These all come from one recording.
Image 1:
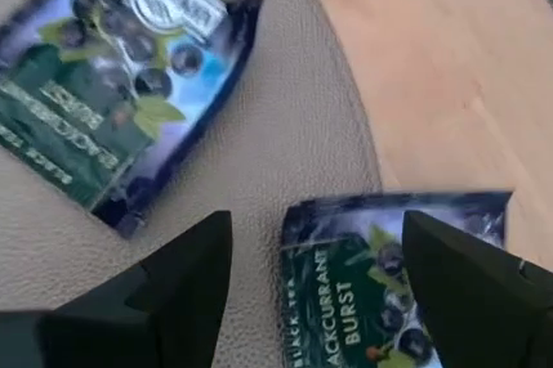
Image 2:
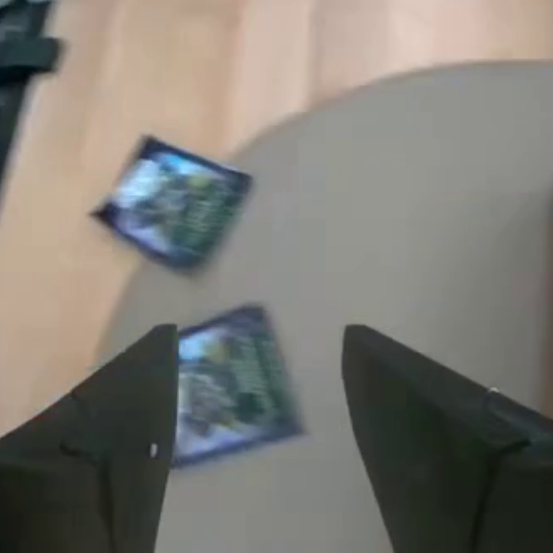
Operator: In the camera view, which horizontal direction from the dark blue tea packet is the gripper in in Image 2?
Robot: Right.
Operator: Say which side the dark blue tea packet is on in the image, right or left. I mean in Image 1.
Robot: Left.
